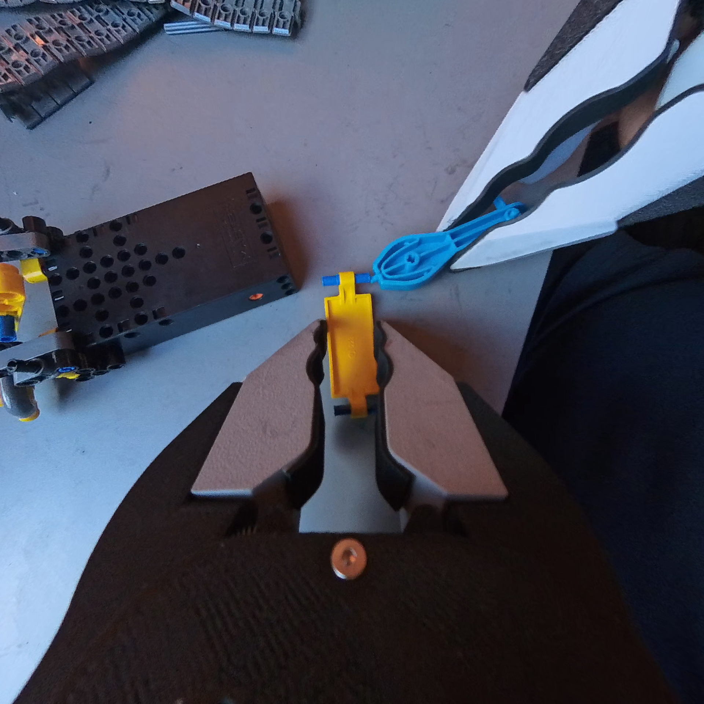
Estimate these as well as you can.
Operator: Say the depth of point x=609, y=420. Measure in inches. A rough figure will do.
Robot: 6 inches
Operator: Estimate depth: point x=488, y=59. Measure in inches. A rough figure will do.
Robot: 7 inches
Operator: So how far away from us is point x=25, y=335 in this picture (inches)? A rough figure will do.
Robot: 6 inches
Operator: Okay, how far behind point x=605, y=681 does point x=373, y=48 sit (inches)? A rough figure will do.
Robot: 6 inches
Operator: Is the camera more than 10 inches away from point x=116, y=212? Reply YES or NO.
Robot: NO
